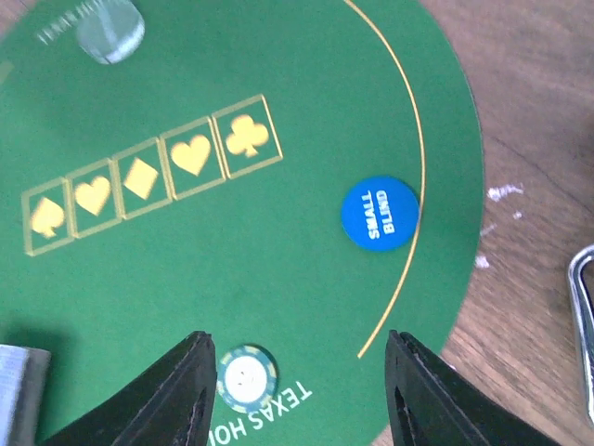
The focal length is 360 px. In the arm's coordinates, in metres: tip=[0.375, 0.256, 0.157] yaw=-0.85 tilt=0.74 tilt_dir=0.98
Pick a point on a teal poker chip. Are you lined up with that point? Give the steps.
Teal poker chip: pixel (246, 385)
Spot straight below the gripper: (350, 337)
Offset right in the image ≈ -0.066 m
Offset up in the image ≈ -0.030 m
Image right, in the arm's axes = (cos(yaw), sin(yaw)) = (cos(-0.85), sin(-0.85)) = (0.660, -0.751)
Image up, in the arm's axes = (-sin(yaw), cos(yaw)) = (0.751, 0.660)
Move = offset right * image right + offset up * image up = -0.066 * (0.660, -0.751) + (-0.030) * (0.751, 0.660) = (-0.066, 0.030) m
Goal = tip + move = (0.375, 0.256) + (-0.066, 0.030) = (0.309, 0.286) m
Length of the move = sqrt((-0.066)^2 + 0.030^2) = 0.072 m
Lined up (within 0.02 m)? 0.072 >= 0.02, so no
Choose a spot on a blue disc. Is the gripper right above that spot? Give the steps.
Blue disc: pixel (380, 208)
Spot straight below the gripper: (350, 337)
Offset right in the image ≈ 0.023 m
Offset up in the image ≈ 0.079 m
Image right, in the arm's axes = (cos(yaw), sin(yaw)) = (cos(-0.85), sin(-0.85)) = (0.660, -0.751)
Image up, in the arm's axes = (-sin(yaw), cos(yaw)) = (0.751, 0.660)
Move = offset right * image right + offset up * image up = 0.023 * (0.660, -0.751) + 0.079 * (0.751, 0.660) = (0.075, 0.035) m
Goal = tip + move = (0.375, 0.256) + (0.075, 0.035) = (0.450, 0.291) m
Length of the move = sqrt(0.075^2 + 0.035^2) = 0.083 m
Lined up (within 0.02 m)? 0.083 >= 0.02, so no
